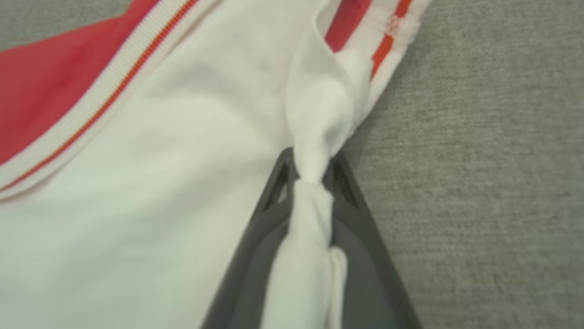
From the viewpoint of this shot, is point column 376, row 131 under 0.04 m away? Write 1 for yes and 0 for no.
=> 0
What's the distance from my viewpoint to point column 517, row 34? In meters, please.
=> 0.101
